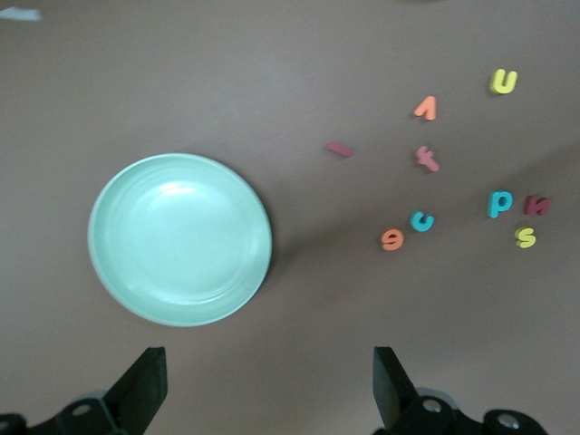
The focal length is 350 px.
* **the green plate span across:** 198 mm
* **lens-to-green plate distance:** 403 mm
